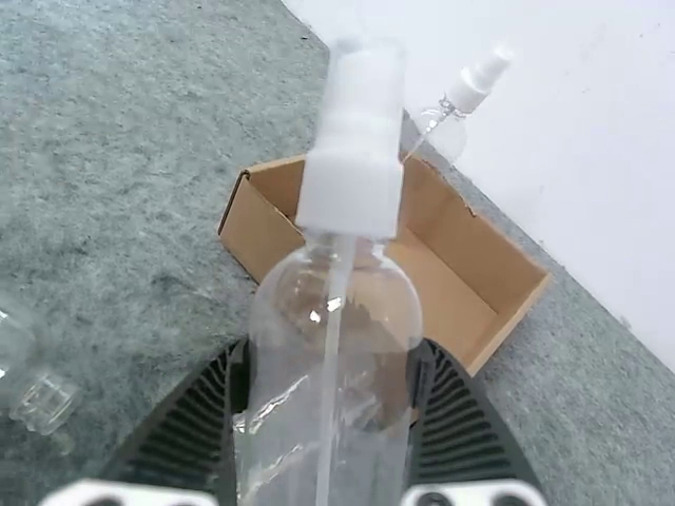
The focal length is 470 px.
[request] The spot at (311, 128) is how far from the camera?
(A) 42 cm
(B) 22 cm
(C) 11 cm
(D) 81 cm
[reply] A
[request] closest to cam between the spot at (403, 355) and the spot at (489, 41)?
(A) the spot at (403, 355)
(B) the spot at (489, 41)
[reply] A
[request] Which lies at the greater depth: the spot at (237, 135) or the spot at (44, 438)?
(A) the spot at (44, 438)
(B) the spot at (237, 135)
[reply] B
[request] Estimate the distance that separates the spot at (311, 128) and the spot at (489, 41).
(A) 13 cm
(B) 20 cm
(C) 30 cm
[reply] B
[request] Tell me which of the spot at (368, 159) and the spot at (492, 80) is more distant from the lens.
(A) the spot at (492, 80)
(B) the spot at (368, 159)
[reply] A
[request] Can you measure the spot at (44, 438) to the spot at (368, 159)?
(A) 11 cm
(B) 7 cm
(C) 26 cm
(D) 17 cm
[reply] D
